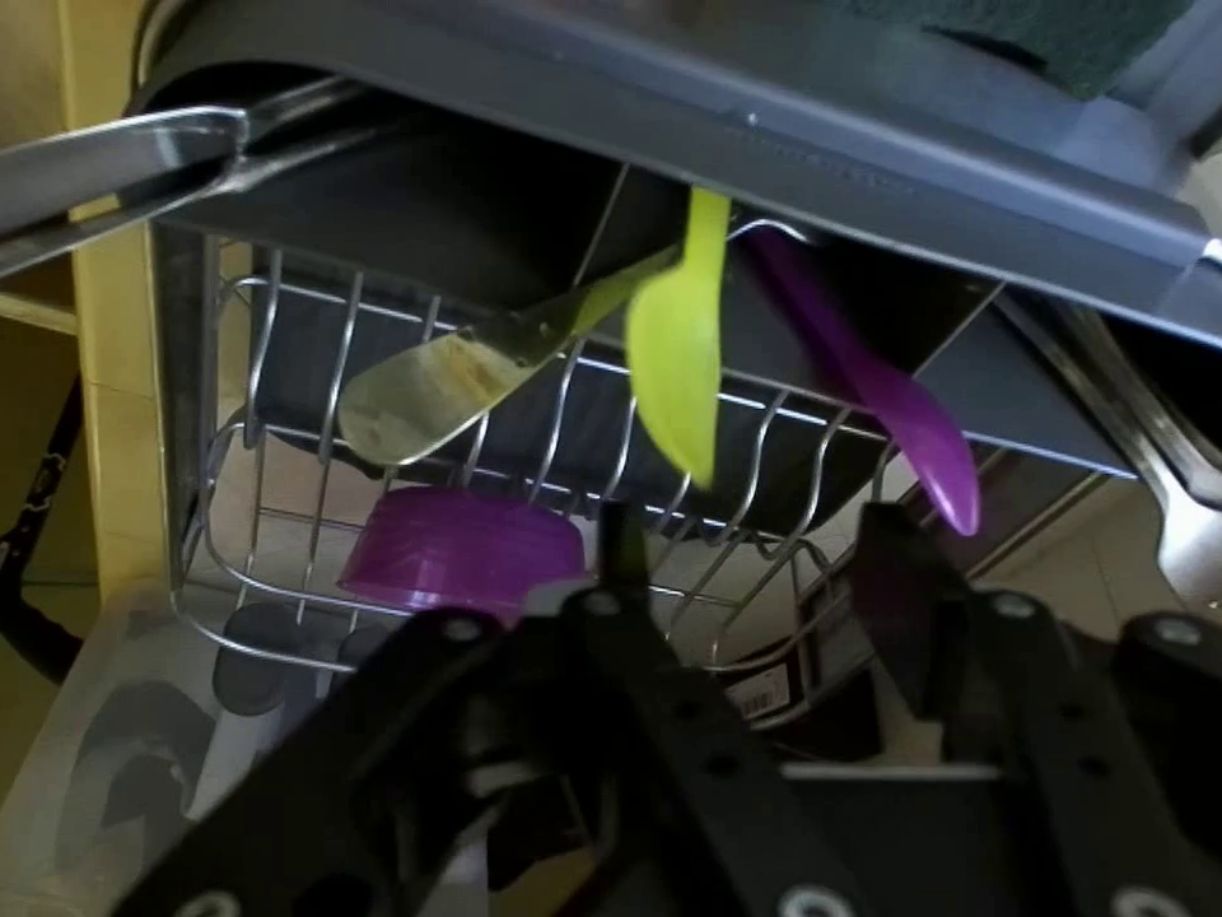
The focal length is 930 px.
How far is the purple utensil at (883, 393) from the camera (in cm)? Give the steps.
Physical span: about 9.7 cm
Edge pixels: (745, 234), (981, 506)
Apparent span = sqrt((981 - 745)^2 + (506 - 234)^2) = 360 px
Distance from the camera = focal length * physical span / apparent span = 930 * 9.7 / 360 = 25.1 cm
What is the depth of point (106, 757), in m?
0.583
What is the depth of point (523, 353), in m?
0.221
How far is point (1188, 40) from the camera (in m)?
0.277
